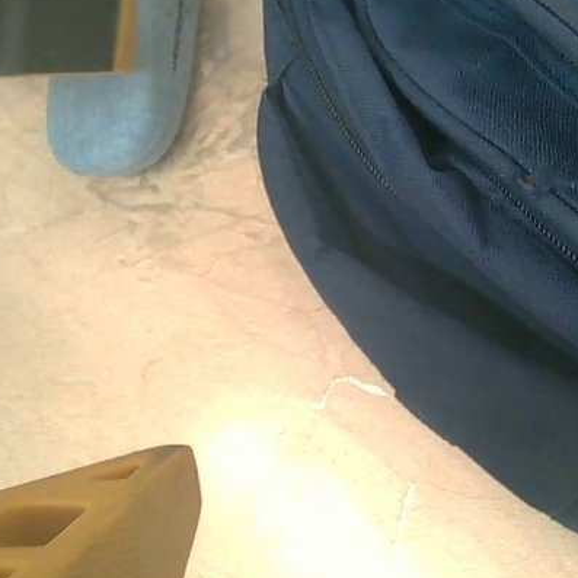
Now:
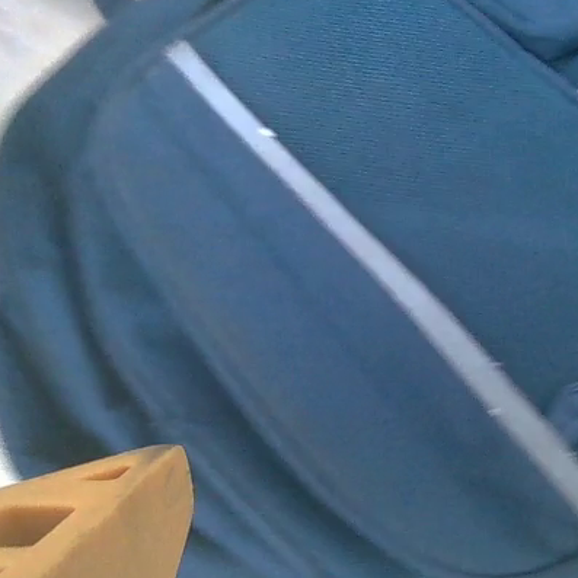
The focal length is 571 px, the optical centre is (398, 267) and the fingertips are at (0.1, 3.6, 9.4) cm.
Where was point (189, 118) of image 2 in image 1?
out of view
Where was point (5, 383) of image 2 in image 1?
[282, 163]
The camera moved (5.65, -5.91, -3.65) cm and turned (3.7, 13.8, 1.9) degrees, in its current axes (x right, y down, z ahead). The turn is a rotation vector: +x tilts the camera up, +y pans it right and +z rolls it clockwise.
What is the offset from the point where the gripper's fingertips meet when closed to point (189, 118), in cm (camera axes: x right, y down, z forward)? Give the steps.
Match in image 1: out of view, so can't triangulate
Depth by eye ≈ 20.2 cm
Right of the camera = (x - centre x) * depth / focal length = (189 - 398) * 20.2 / 571 = -7.4 cm
Down from the camera = (y - centre y) * depth / focal length = (118 - 267) * 20.2 / 571 = -5.3 cm
Offset = (right, down, depth) - fingertips = (-7.4, -5.3, 20.2) - (0.1, 3.6, 9.4) = (-7.5, -8.9, 10.8) cm
If I closed now, would that point be between the fingertips? no
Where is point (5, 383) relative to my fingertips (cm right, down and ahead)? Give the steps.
Match in image 1: (282, 163)
Lens distortion: small
With the camera's turn undone = (282, 163) rotated by (-3.7, -13.8, -1.9) degrees = (127, 200)
Disparity in y = 200 - 383 = -183 px
Pixels from centre = 200 - 267 = -67 px
Depth = (focal length * move down - pixels from centre * move ahead) / disparity = (571 * (-5.91) - (-67) * (-3.65)) / (-183) = (-3374.61 - 244.55) / (-183) = -3619.16 / (-183) = 19.8 cm
Right of the camera ≈ -13.9 cm
Down from the camera ≈ 4.1 cm
Offset = (right, down, depth) - fingertips = (-13.9, 4.1, 19.8) - (0.1, 3.6, 9.4) = (-14.0, 0.5, 10.4) cm
If I closed now, would that point be between the fingertips? no
